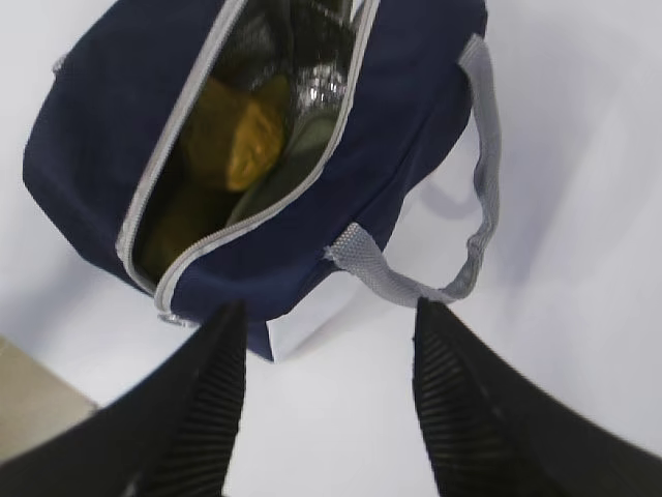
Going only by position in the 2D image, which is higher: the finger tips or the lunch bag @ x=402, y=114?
The lunch bag @ x=402, y=114
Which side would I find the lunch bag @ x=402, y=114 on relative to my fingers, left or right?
Right
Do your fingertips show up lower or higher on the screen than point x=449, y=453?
Higher
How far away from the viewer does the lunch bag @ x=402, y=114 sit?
0.236 m
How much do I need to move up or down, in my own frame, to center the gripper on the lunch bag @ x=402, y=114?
Up: 0.024 m
